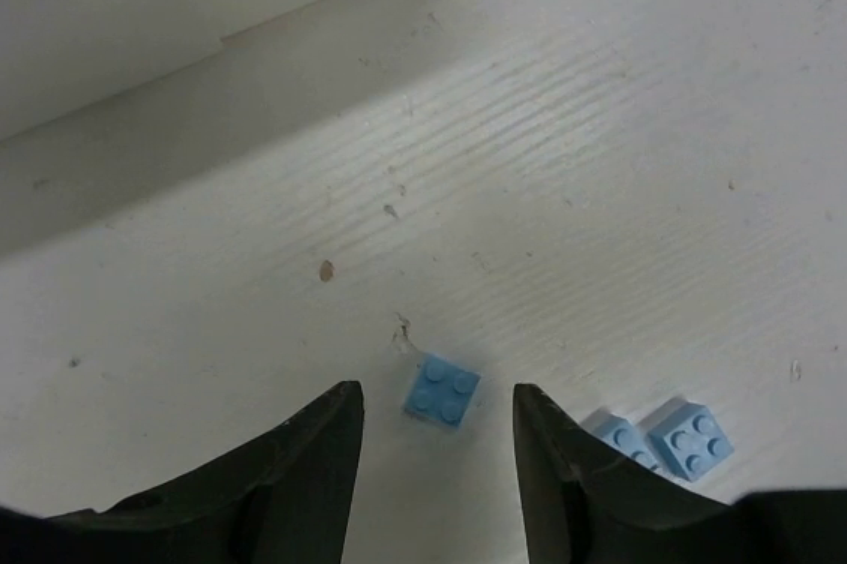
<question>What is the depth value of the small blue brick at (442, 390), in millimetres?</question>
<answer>about 159 millimetres</answer>
